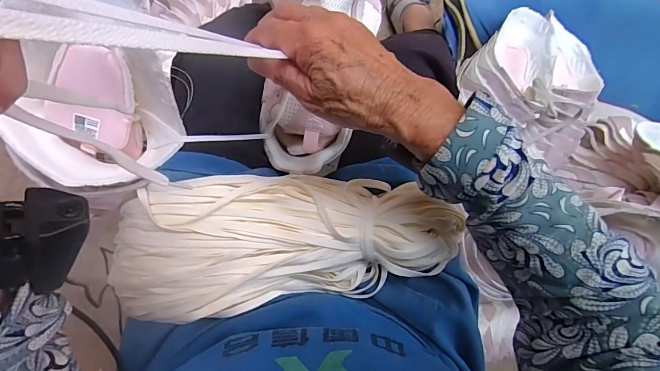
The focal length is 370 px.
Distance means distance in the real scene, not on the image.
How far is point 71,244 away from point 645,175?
95.5 cm

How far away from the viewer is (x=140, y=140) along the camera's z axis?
1.395 ft

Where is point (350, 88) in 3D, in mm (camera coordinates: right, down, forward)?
(13, -63, 242)

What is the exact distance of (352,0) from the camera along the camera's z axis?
375 millimetres

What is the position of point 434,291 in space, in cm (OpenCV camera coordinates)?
(10.9, 11.1, 39.0)

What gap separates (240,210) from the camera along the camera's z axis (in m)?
0.369

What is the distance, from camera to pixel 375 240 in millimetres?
349

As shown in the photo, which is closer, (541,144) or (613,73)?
(541,144)

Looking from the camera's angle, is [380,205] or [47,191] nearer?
[47,191]

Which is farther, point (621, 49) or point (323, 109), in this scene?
point (621, 49)

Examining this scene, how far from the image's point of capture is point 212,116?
0.811 meters

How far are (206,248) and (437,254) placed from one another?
21.9 cm

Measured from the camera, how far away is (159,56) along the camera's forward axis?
32.9 centimetres

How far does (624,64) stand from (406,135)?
934 mm

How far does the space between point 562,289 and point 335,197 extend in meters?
0.207

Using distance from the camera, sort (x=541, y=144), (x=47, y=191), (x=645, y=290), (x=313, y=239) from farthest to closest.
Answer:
(x=541, y=144), (x=313, y=239), (x=645, y=290), (x=47, y=191)

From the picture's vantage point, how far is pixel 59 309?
0.247 m

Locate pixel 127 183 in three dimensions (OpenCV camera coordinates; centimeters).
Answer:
(-20.6, -0.2, 38.0)

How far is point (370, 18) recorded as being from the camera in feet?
1.491

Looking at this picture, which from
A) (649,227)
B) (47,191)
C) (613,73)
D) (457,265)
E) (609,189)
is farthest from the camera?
(613,73)

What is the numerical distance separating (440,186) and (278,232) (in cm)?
17.3

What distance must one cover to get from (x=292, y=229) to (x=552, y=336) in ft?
0.747

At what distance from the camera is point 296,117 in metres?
0.390
